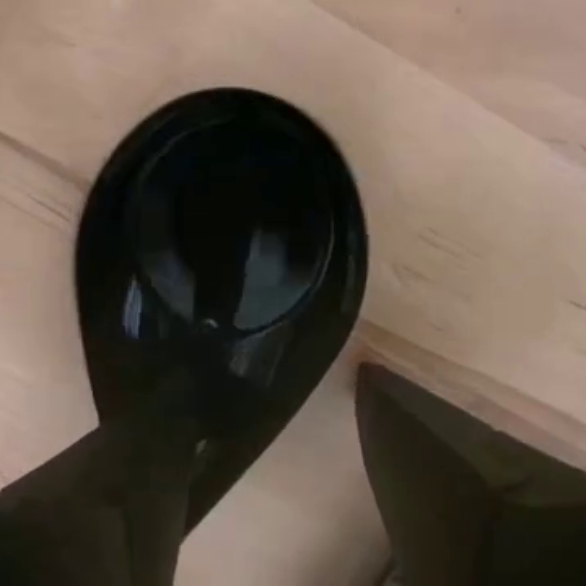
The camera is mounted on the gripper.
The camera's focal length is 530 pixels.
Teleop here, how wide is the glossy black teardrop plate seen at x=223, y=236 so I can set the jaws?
around 0.072 meters
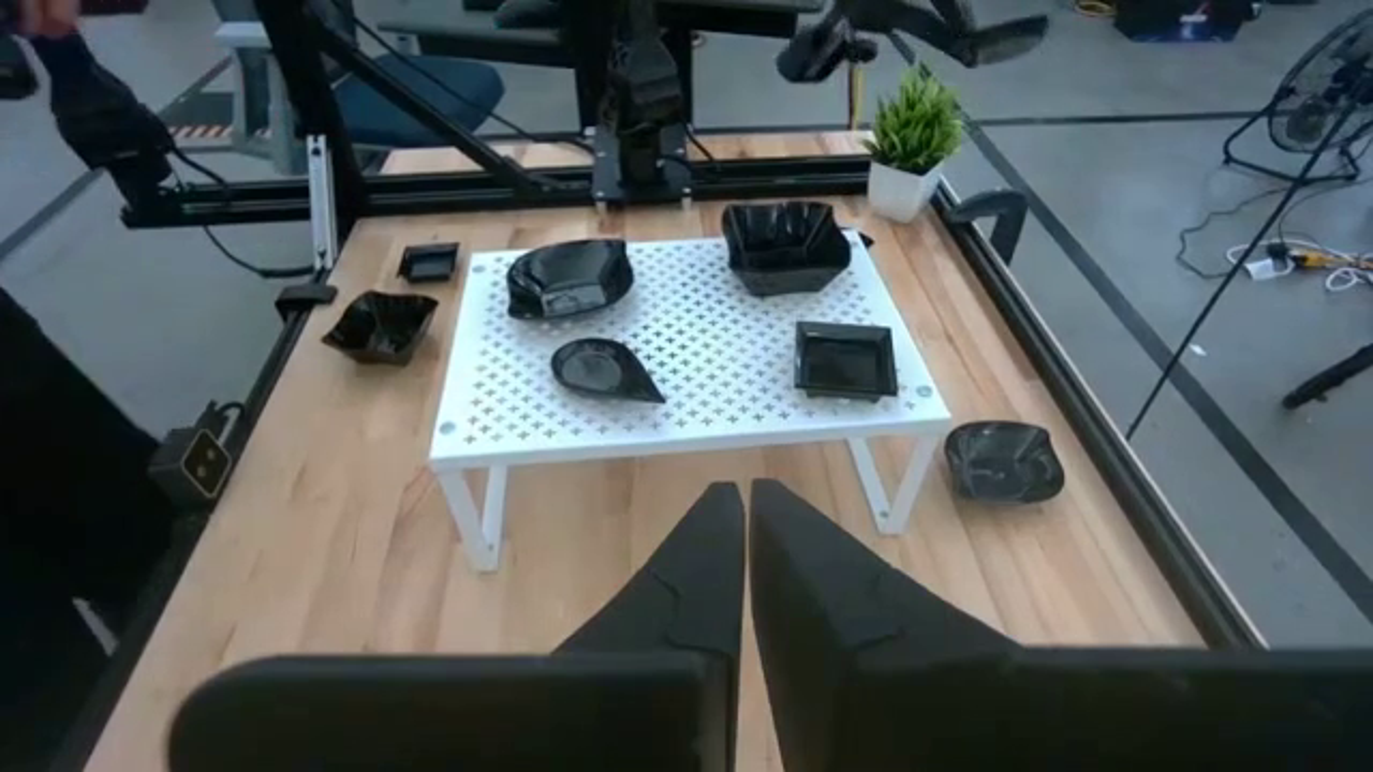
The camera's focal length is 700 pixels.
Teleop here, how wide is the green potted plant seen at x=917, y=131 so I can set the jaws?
around 0.087 meters
